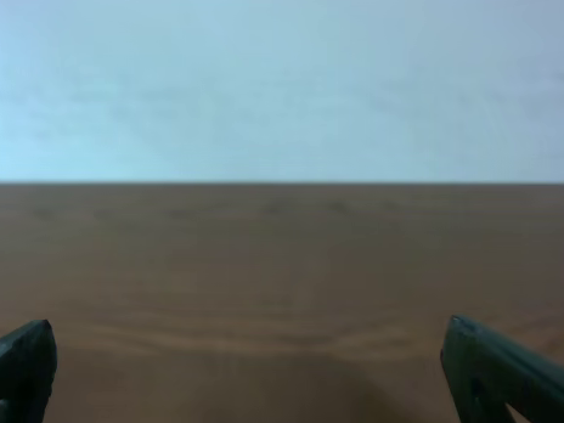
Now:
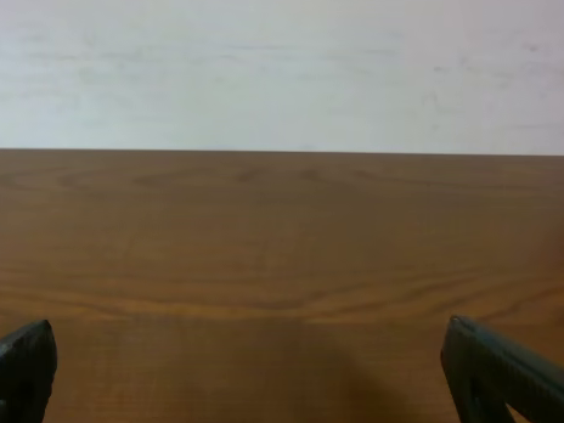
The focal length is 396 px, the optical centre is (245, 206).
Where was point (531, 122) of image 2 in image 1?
[562, 150]
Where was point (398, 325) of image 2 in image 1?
[428, 362]
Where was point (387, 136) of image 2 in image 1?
[412, 167]
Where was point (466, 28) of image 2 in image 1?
[489, 61]
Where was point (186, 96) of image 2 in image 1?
[214, 132]
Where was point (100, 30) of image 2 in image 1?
[134, 73]
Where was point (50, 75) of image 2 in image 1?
[87, 115]
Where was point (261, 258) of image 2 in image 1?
[290, 292]
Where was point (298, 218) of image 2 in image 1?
[325, 251]
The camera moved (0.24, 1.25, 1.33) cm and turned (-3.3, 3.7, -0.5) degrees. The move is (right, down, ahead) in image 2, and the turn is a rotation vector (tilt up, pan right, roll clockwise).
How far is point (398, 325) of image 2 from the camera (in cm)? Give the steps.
In image 1: (428, 362)
Lens distortion: small
With the camera's turn undone = (428, 362) rotated by (3.3, -3.7, 0.5) degrees = (393, 334)
Shift in y = 334 - 325 = 9 px, too small to triangulate
Estimated depth ≈ 31.8 cm
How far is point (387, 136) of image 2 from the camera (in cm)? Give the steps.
In image 1: (412, 167)
Lens distortion: small
With the camera's turn undone = (412, 167) rotated by (3.3, -3.7, 0.5) degrees = (384, 146)
Shift in y = 146 - 136 = 10 px
Pixels from centre = 146 - 206 = -60 px
Depth = (focal length · move down - pixels from centre · move ahead) / shift = (396 · 1.25 - (-60) · 1.33) / 10 = (495 - (-79.8)) / 10 = 574.8 / 10 = 57.5 cm
